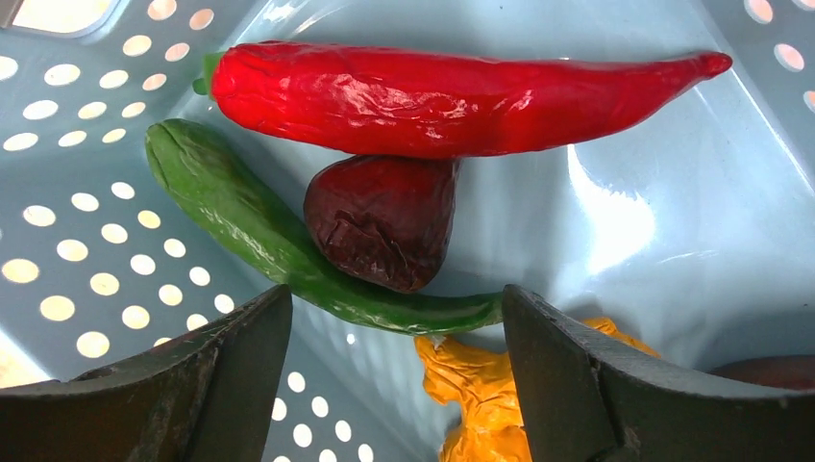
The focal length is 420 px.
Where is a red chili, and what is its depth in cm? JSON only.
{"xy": [358, 100], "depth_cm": 11.3}
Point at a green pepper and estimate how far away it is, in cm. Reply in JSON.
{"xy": [202, 173], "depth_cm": 14.6}
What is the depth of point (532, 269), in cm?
15.9
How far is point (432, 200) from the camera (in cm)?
12.6
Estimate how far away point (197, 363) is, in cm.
7.9
